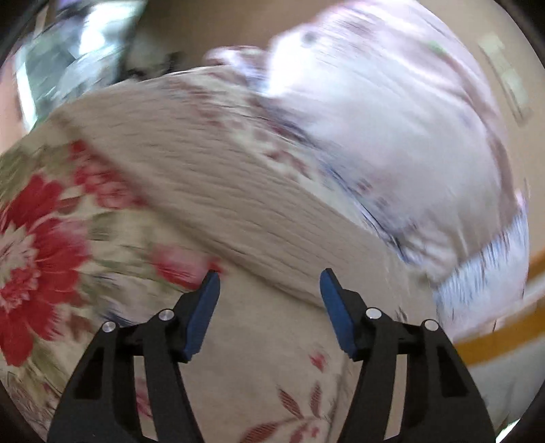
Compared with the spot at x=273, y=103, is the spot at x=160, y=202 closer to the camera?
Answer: Yes
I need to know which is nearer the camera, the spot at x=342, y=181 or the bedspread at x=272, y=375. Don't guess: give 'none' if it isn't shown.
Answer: The bedspread at x=272, y=375
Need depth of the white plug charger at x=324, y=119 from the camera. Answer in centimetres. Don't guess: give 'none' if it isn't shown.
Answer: none
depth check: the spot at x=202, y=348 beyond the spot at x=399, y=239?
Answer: No
